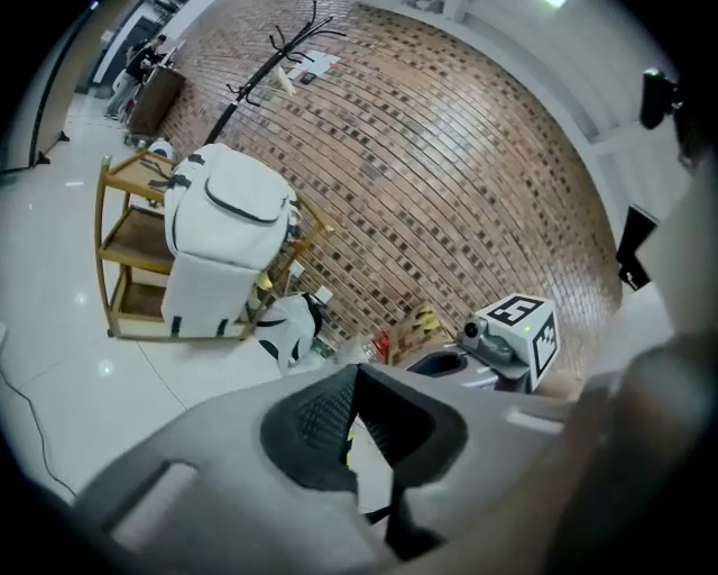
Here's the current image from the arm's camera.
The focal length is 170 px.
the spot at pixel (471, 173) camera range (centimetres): 72
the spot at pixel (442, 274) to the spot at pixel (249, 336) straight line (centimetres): 117
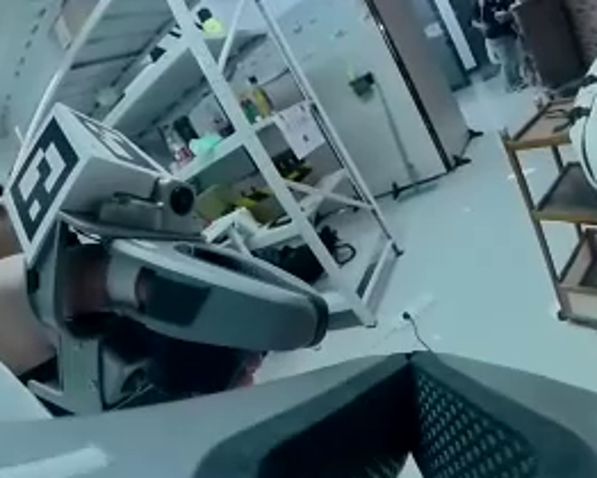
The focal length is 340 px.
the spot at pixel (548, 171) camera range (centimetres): 168
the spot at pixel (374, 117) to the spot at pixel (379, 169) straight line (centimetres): 47
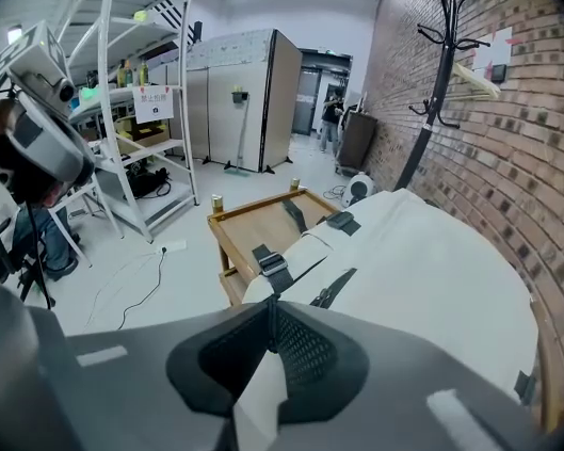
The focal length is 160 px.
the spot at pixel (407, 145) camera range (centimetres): 114
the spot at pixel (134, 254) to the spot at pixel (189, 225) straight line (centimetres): 47
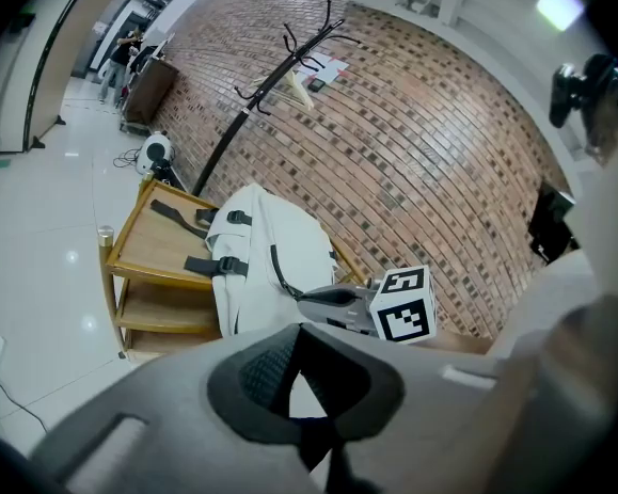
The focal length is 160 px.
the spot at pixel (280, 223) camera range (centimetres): 40
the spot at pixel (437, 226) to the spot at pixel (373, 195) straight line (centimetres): 39
